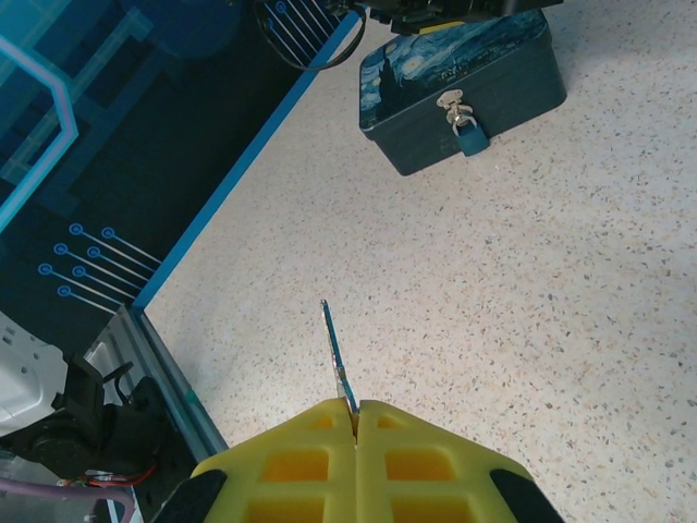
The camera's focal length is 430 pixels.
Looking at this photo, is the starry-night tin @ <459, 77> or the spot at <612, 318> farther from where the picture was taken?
The starry-night tin @ <459, 77>
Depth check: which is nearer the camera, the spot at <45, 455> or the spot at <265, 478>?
The spot at <265, 478>
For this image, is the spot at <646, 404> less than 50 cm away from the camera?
Yes
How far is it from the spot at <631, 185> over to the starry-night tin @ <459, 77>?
~15.7 cm
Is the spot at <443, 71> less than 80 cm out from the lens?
Yes
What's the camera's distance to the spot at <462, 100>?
~36.7 cm
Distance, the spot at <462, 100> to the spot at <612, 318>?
~21.4 cm
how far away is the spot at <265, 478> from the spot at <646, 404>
~24.7 cm
